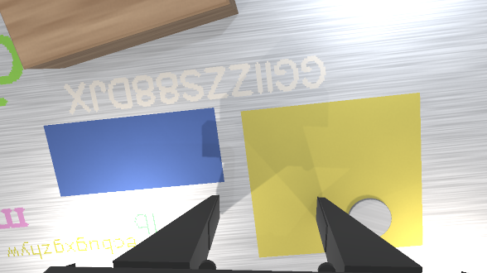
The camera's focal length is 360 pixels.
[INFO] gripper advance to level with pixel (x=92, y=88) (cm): 0.6
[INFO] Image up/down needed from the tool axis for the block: up
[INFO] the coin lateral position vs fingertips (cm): right by 4.8
